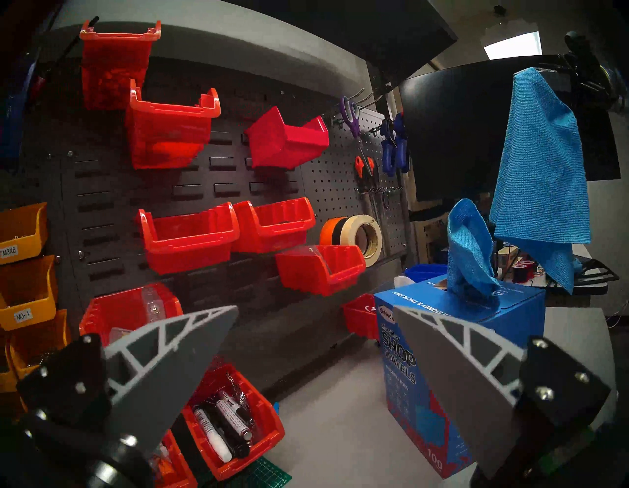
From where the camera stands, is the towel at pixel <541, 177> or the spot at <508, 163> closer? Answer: towel at pixel <541, 177>
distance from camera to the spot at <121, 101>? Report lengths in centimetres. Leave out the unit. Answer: 29.1
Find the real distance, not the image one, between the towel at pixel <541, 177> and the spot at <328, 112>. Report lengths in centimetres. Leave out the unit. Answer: 55.9
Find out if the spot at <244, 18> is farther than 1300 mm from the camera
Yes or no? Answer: no
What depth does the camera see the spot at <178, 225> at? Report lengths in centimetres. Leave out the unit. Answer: 38.1
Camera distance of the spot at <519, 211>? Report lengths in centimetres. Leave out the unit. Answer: 22.3
